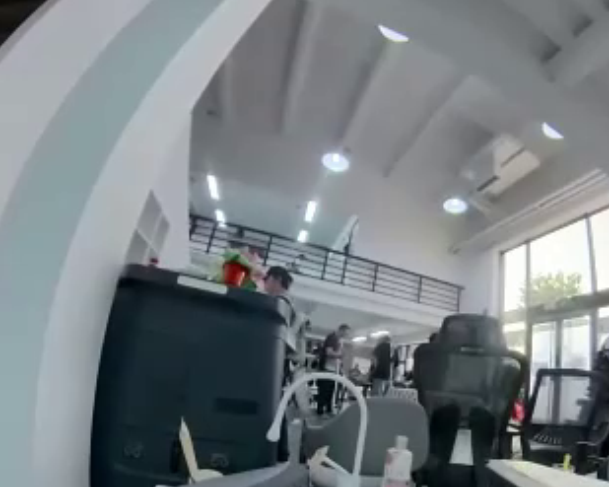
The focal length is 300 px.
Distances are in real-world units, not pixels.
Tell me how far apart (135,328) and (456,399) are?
1.221m

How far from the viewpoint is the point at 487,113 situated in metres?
4.494

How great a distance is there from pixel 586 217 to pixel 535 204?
1.035 m

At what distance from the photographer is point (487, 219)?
580.5 centimetres

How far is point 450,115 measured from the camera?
191.72 inches

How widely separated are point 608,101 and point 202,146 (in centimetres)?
654.9

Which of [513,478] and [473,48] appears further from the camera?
[473,48]

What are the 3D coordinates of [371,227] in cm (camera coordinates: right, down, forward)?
(145.0, -37.6, 658.8)

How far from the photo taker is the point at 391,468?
0.560 meters

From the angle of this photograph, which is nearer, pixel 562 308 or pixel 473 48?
pixel 473 48

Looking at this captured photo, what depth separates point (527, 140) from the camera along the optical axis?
14.524ft

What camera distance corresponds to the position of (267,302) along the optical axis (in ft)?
2.801

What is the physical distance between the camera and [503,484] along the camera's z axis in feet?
0.176

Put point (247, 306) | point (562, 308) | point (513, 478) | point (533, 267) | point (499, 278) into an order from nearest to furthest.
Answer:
point (513, 478), point (247, 306), point (562, 308), point (533, 267), point (499, 278)

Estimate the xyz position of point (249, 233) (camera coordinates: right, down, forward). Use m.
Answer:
(-1.157, -0.215, 6.597)

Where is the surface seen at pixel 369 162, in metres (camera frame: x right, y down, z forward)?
(1.322, -1.770, 6.409)

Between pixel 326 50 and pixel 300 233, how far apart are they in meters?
3.562

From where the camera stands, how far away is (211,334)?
0.821 metres

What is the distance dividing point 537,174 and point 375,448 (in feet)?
19.555

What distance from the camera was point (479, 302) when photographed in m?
5.862

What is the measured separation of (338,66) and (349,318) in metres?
4.863

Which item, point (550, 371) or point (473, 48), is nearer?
point (550, 371)

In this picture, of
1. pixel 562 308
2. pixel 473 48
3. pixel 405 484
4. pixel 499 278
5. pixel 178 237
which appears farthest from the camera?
pixel 499 278
